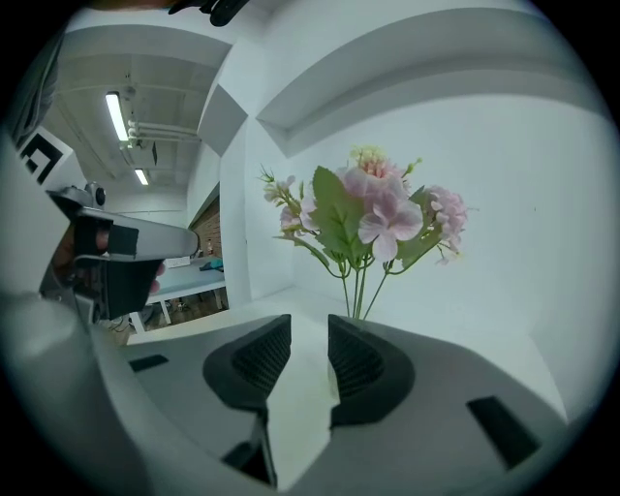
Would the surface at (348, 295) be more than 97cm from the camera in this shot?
no

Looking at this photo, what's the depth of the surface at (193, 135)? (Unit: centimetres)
about 180.4cm

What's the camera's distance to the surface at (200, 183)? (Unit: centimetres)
about 164.9cm

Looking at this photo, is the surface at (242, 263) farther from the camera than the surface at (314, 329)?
yes

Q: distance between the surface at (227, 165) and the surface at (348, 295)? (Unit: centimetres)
about 79.0cm

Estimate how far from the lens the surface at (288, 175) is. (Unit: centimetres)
about 58.1cm

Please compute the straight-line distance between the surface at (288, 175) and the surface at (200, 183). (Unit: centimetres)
about 186.9cm

